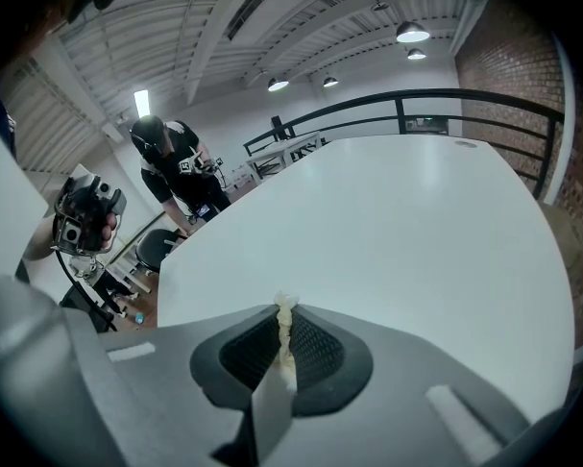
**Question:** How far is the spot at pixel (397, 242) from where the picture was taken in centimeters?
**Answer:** 12.1

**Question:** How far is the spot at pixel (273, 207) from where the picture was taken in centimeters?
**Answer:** 28.0

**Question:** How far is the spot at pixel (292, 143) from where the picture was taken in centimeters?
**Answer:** 114.1

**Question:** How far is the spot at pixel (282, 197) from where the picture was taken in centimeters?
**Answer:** 29.7

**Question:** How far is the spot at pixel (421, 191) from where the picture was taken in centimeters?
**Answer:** 15.5

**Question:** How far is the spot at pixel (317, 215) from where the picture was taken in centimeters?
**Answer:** 20.7

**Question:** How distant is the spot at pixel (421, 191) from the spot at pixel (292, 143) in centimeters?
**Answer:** 123.1

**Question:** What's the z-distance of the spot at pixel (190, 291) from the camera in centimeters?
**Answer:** 18.3

